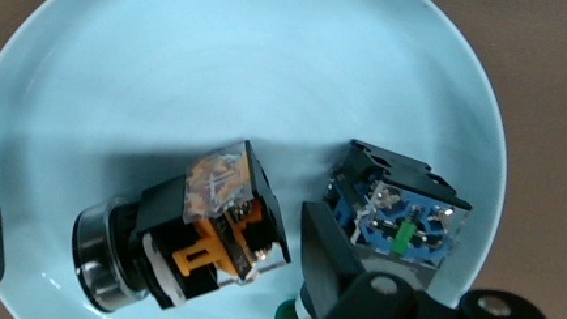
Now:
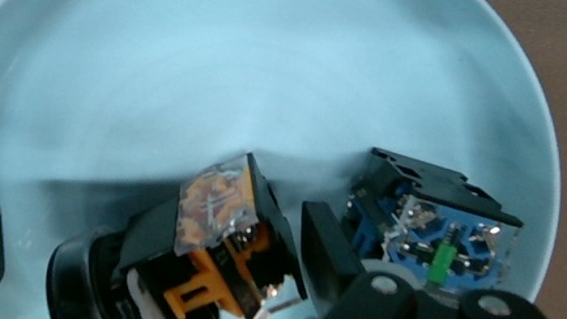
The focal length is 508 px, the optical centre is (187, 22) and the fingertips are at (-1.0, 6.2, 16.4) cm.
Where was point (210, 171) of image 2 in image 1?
[213, 155]
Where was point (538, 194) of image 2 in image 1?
[488, 181]
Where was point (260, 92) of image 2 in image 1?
[258, 88]
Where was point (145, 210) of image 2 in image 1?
[157, 185]
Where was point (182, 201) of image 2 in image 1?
[188, 179]
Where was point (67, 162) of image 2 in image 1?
[92, 136]
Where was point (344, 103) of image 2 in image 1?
[329, 100]
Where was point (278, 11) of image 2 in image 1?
[276, 19]
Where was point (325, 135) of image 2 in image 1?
[312, 126]
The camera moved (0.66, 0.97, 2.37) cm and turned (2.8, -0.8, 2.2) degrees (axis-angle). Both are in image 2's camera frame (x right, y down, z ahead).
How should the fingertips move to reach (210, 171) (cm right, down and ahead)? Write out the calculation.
In image 1: (213, 155)
Lens distortion: small
With the camera's turn undone = (213, 155) rotated by (-2.8, 0.8, -2.2) degrees = (226, 181)
Shift in x = 226 − 210 = 16 px
Pixels from centre = 226 − 187 = 39 px
Depth = (focal length × move right − pixels from centre × move ahead) ÷ shift = (508 × 0.66 − 39 × 2.37) ÷ 16 = (335.28 − 92.43) ÷ 16 = 242.85 ÷ 16 = 15.2 cm
Right of the camera = (x − centre x) × depth ÷ focal length = (210 − 187) × 15.2 ÷ 508 = 0.7 cm
Down from the camera = (y − centre y) × depth ÷ focal length = (171 − 22) × 15.2 ÷ 508 = 4.5 cm
Offset = (right, down, depth) − fingertips = (0.7, 4.5, 15.2) − (-1.0, 6.2, 16.4) = (1.7, -1.7, -1.2) cm
If I closed now, would that point be between the fingertips? no
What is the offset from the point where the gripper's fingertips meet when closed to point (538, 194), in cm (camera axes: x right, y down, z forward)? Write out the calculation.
In image 1: (488, 181)
Lens distortion: small
With the camera's turn undone = (488, 181) rotated by (-2.8, 0.8, -2.2) degrees = (509, 198)
Shift in x = 509 − 538 = -29 px
Pixels from centre = 509 − 187 = 322 px
Depth = (focal length × move right − pixels from centre × move ahead) ÷ shift = (508 × 0.66 − 322 × 2.37) ÷ (-29) = (335.28 − 763.14) ÷ (-29) = -427.86 ÷ (-29) = 14.8 cm
Right of the camera ≈ 10.4 cm
Down from the camera ≈ 5.1 cm
Offset = (right, down, depth) − fingertips = (10.4, 5.1, 14.8) − (-1.0, 6.2, 16.4) = (11.4, -1.1, -1.6) cm
If I closed now, would that point be between the fingertips? no
